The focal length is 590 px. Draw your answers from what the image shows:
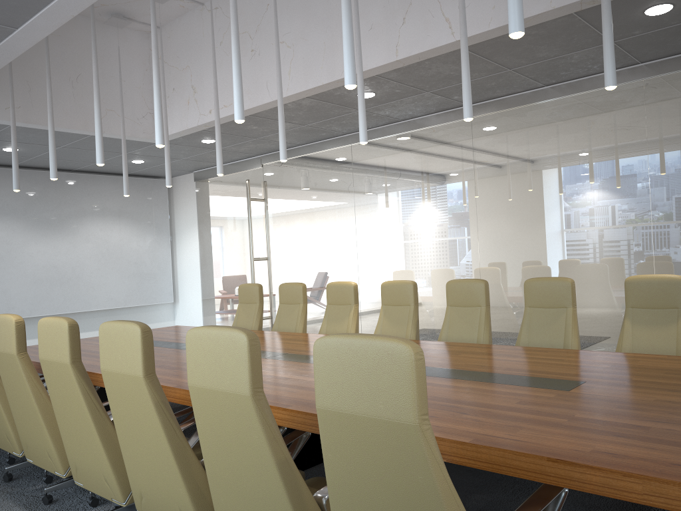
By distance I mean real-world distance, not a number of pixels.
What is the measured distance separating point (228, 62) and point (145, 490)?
5402 mm

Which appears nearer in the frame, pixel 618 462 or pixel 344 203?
pixel 618 462

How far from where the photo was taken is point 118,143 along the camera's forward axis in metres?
8.52

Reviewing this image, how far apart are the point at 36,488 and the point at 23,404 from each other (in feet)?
3.09

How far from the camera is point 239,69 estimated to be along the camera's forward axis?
4.00 metres

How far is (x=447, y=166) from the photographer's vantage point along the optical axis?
7696mm

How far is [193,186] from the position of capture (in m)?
11.5

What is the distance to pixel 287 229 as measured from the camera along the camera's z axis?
9.74 metres

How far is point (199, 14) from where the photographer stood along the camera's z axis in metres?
7.55

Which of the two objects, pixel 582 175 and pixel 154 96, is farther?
pixel 582 175

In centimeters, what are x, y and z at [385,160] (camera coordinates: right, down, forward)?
(64, -135, 836)

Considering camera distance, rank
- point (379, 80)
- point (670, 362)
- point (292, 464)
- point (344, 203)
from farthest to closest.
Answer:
point (344, 203)
point (379, 80)
point (670, 362)
point (292, 464)

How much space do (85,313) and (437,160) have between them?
7.01m

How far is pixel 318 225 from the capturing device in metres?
9.28

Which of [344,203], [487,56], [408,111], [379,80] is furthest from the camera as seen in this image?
[344,203]

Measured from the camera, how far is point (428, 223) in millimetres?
7916

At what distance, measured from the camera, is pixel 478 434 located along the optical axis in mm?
2471

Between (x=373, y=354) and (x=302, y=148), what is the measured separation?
7.82m

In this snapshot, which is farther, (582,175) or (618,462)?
(582,175)

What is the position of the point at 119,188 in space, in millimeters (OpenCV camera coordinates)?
(-4165, -1259, 11108)

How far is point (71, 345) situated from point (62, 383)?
298 mm

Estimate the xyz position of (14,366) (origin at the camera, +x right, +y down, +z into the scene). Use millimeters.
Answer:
(-2210, 755, 3996)

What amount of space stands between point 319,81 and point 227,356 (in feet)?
14.5
